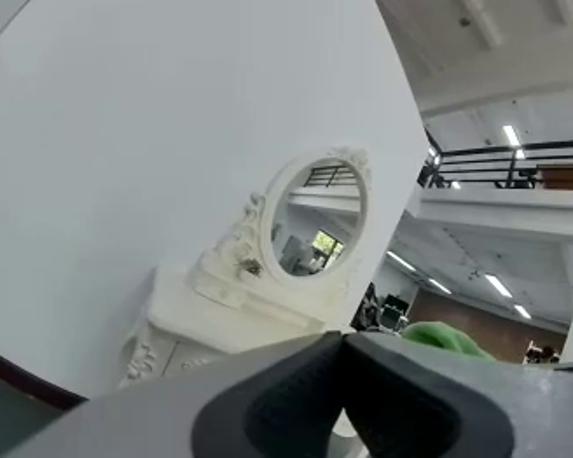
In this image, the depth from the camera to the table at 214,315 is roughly 0.8 metres.
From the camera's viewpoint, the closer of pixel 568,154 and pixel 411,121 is pixel 411,121.
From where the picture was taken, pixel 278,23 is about 1.0 metres away.
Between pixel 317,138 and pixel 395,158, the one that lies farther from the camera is pixel 395,158.
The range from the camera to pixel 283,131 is 1.1 metres.
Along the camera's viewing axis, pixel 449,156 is 3.9 metres out.
